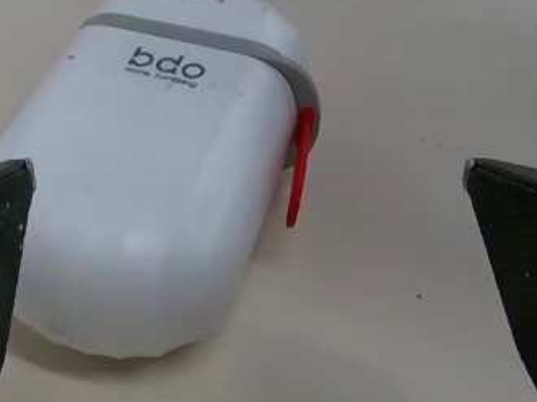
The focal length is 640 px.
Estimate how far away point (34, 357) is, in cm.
13.6
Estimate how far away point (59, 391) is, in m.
0.131
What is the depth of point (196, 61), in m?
0.154
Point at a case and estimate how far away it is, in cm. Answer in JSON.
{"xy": [157, 173], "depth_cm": 13.0}
